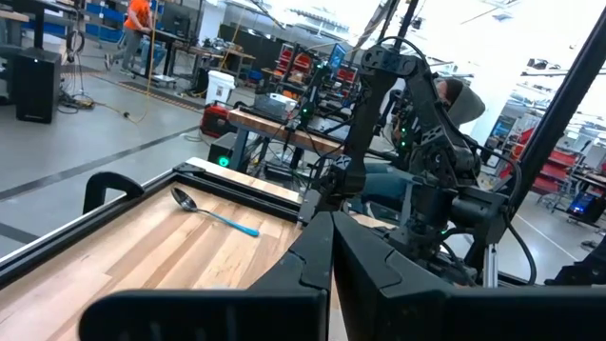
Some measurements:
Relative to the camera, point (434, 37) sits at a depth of 4.74 m.
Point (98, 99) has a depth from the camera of 3.81 m.
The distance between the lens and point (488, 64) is 4.67 m.
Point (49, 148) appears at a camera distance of 2.47 m.
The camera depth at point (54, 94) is 2.85 m.
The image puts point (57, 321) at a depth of 0.34 m.
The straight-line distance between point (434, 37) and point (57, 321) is 5.44 m.
